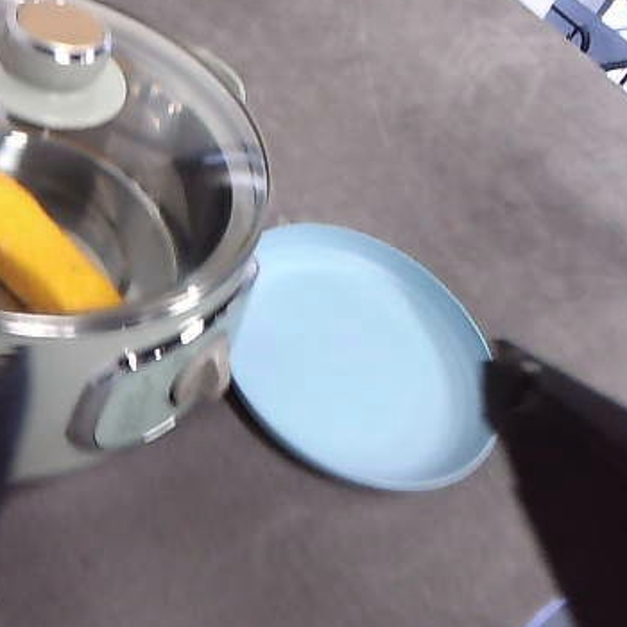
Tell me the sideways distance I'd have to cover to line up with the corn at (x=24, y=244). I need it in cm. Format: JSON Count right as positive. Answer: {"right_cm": -11.7}
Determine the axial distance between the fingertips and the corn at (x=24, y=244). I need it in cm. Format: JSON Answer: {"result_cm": 25.7}
